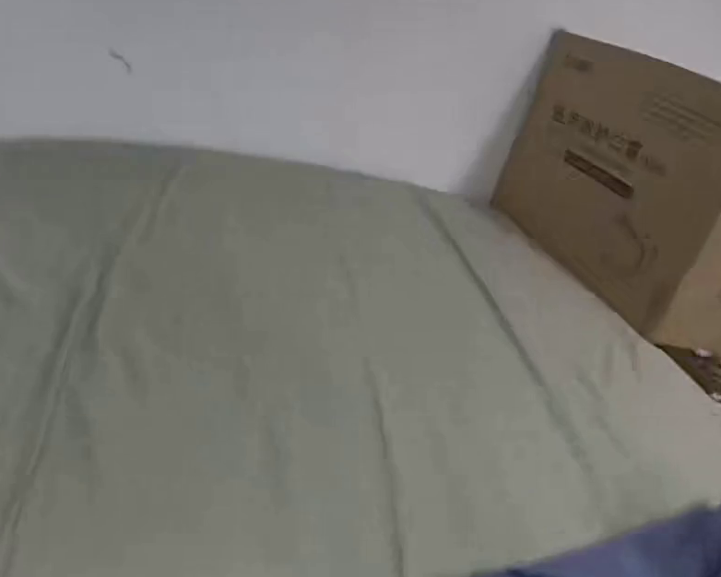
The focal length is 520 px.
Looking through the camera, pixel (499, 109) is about 125.9 cm away.
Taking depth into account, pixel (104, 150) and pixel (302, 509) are 84.1 cm apart.
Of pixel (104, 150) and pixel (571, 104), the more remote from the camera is pixel (571, 104).
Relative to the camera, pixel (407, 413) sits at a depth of 45.8 cm.
